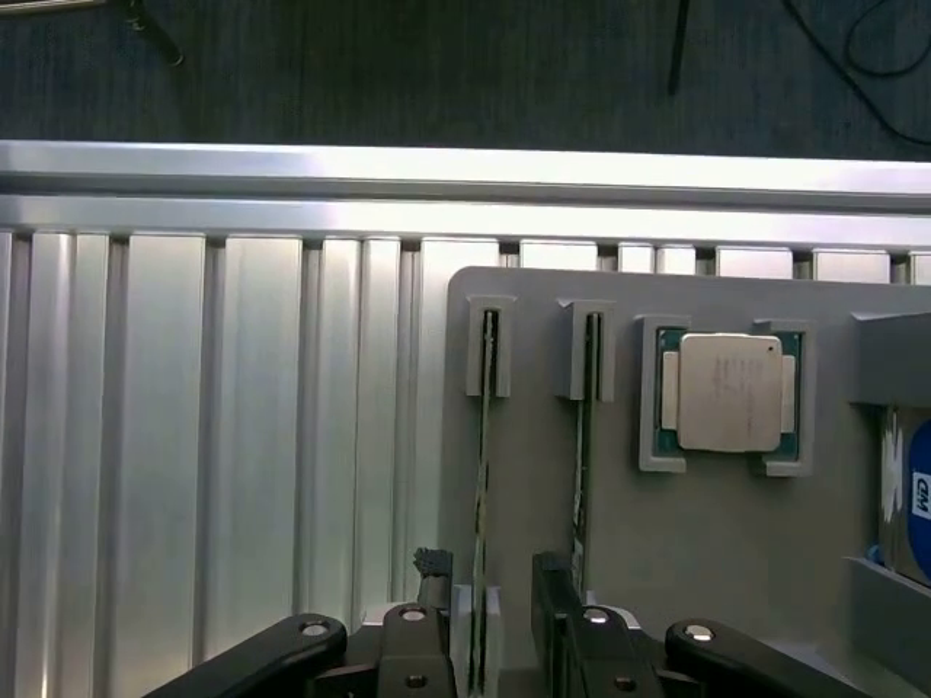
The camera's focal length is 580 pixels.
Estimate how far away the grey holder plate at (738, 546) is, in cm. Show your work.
Actual span ≈ 16.9 cm
Edges: (444, 478), (877, 496)
Span in pixels = √((877 - 444)² + (496 - 478)²) = 433 px
Distance from the camera = focal length × actual span / span in pixels = 580 × 16.9 / 433 = 22.6 cm
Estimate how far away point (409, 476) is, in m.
0.23
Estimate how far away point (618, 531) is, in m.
0.22
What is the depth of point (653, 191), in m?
0.23
